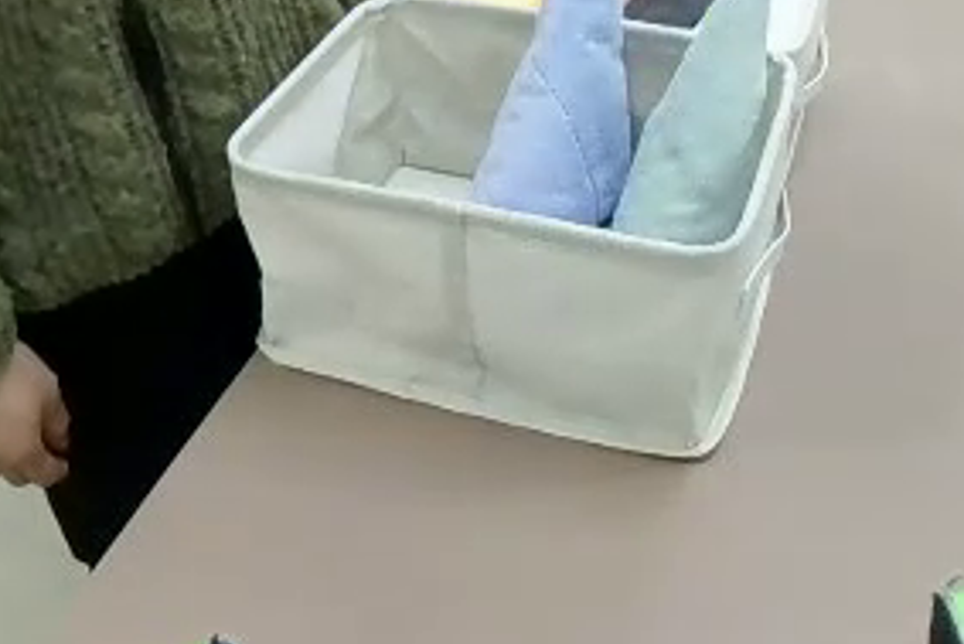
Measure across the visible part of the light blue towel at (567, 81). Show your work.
Real size: about 6.4 cm
Edges: (522, 64), (627, 104)
Size in pixels = sqrt((627 - 522)^2 + (104 - 64)^2) = 112 px
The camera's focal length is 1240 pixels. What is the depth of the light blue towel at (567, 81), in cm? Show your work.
Distance from the camera = focal length * real size / size in pixels = 1240 * 6.4 / 112 = 70.9 cm
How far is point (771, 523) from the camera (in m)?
0.624
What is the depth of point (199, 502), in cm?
64.3
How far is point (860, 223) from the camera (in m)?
0.815
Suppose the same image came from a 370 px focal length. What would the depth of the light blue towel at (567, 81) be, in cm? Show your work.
Distance from the camera = focal length * real size / size in pixels = 370 * 6.4 / 112 = 21.1 cm
